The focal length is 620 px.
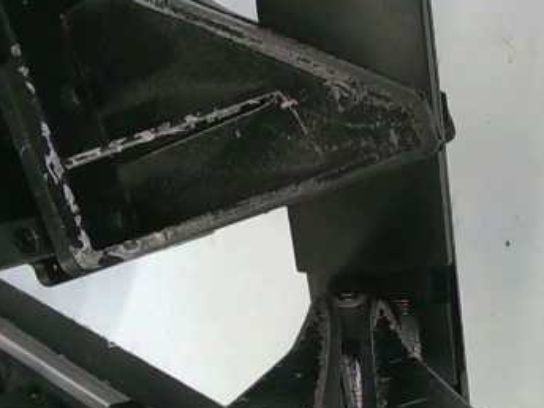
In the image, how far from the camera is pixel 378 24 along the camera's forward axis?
0.460ft

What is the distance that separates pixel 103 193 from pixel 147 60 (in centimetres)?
3.5

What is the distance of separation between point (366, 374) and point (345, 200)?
5.8 centimetres

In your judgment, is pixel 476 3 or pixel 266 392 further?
pixel 476 3

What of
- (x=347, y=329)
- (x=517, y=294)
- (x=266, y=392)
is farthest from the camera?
(x=517, y=294)

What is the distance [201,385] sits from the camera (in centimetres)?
41.3

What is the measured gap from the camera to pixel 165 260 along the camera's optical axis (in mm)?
441

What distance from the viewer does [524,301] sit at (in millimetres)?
303

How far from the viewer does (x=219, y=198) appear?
0.151 meters

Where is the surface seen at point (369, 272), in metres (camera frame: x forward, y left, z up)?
(0.145, -0.023, -0.016)

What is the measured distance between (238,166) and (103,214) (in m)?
0.037

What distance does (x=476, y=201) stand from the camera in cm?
32.3

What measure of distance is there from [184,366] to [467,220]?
0.215 metres

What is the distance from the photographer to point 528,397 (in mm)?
296

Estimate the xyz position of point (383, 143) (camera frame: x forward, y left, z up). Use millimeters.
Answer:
(130, -24, 13)

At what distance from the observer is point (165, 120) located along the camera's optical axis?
15.9cm

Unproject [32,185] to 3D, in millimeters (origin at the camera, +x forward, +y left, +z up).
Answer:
(165, 59, 4)

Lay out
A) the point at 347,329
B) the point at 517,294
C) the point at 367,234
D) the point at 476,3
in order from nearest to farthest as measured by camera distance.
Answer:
the point at 347,329 → the point at 367,234 → the point at 517,294 → the point at 476,3

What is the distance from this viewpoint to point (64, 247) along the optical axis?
0.521 feet

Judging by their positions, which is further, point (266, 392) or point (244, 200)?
point (244, 200)

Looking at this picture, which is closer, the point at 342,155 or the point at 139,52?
the point at 342,155

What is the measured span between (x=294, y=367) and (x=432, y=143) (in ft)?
0.184

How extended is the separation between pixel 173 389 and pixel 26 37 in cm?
31.7
